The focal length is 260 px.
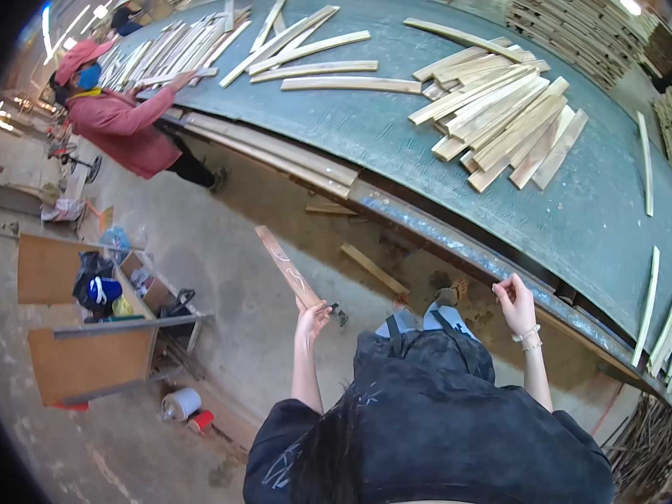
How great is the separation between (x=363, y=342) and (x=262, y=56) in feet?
3.151

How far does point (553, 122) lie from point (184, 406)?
2143 mm

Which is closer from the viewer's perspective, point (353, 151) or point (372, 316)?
point (353, 151)

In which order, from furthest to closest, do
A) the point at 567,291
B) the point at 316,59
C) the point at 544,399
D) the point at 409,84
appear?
the point at 316,59
the point at 409,84
the point at 567,291
the point at 544,399

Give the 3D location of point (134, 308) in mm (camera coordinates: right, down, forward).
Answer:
(-1098, 294, 1056)

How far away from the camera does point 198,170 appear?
4.530 feet

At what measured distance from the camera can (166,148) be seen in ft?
2.940

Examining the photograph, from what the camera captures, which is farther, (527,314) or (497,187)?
(497,187)

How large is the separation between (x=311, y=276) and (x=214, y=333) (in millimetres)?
778

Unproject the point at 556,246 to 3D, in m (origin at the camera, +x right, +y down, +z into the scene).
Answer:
(0.530, -0.015, 0.456)

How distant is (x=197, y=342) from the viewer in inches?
58.41

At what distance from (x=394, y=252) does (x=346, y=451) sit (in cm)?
118.0

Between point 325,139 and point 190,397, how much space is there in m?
1.635

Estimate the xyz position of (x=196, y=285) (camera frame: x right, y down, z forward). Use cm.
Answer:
(-93.0, 21.7, 152.9)

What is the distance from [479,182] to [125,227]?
274.5 cm

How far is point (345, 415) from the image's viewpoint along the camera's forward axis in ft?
0.671

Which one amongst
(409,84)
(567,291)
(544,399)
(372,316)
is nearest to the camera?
(544,399)

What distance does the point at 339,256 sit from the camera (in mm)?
1356

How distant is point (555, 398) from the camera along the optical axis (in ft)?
3.009

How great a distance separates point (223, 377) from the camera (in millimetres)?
1407

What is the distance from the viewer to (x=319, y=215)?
1.406 metres

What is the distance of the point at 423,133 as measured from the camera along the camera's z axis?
1.872ft

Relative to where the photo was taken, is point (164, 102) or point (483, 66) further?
point (164, 102)
